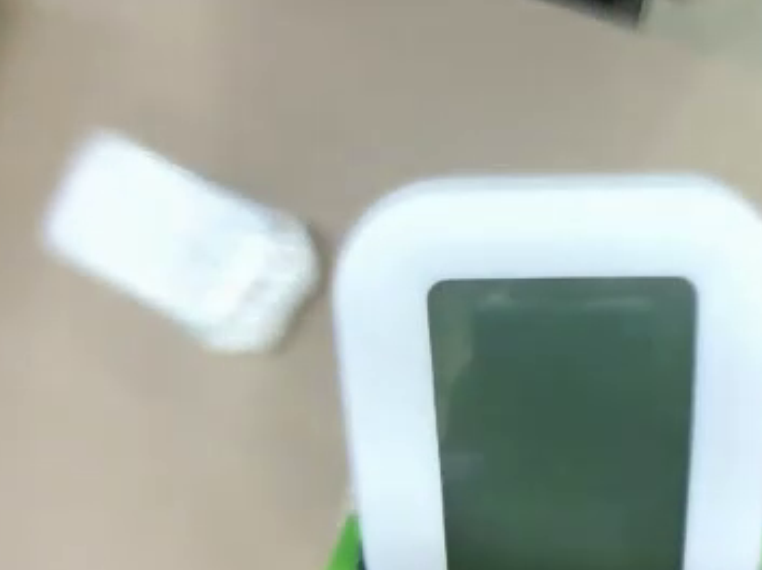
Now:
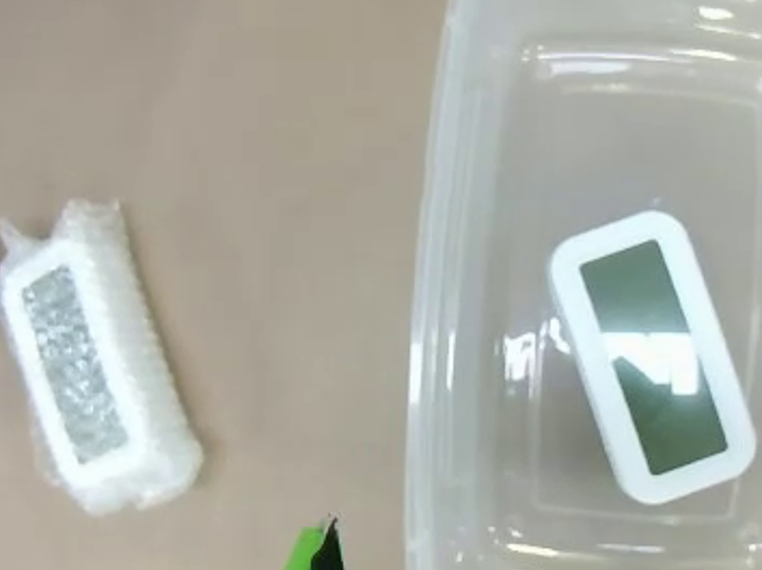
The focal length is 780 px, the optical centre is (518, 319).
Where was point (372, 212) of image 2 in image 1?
hidden
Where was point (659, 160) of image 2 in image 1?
out of view
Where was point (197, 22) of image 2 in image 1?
[640, 148]
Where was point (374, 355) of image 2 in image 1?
hidden
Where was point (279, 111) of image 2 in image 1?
hidden
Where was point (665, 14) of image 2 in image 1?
out of view
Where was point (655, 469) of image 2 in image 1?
out of view
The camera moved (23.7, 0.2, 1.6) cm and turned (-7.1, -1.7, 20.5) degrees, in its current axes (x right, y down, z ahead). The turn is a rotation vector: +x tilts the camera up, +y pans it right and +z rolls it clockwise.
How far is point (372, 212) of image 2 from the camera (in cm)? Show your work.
Same point in image 1: hidden, so can't triangulate
Depth ~ 42.6 cm
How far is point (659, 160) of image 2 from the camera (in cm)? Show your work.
Same point in image 1: out of view, so can't triangulate
Depth ~ 41.5 cm
